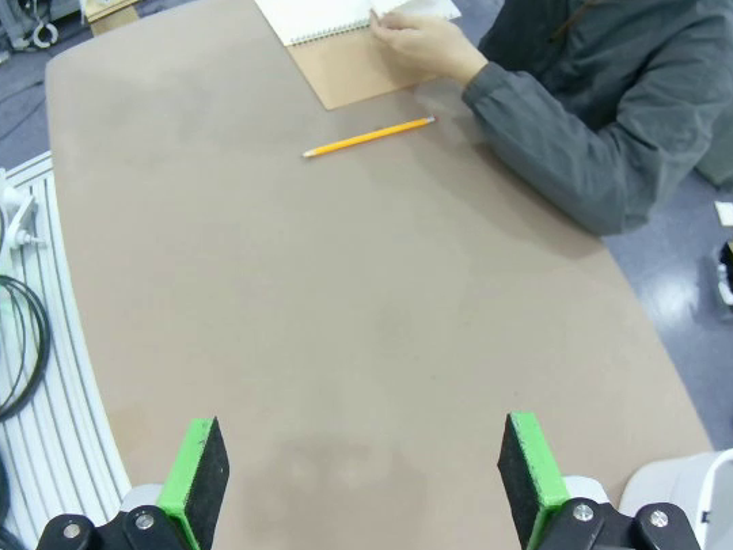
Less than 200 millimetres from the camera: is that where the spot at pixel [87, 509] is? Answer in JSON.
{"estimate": false}

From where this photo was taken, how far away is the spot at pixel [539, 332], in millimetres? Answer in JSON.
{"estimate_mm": 510}

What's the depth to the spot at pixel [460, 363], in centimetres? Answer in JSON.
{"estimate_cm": 48.9}

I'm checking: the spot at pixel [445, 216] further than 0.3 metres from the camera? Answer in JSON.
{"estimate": true}

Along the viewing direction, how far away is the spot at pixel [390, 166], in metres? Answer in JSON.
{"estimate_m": 0.576}

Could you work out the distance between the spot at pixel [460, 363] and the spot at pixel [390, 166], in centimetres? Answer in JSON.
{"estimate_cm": 24.4}

